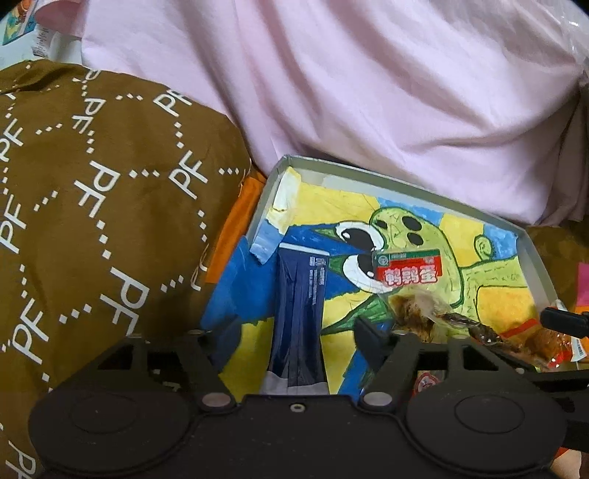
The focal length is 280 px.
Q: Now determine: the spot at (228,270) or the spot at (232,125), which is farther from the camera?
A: The spot at (232,125).
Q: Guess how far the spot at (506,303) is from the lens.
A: 24.1 centimeters.
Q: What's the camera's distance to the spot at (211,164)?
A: 19.6 centimeters.
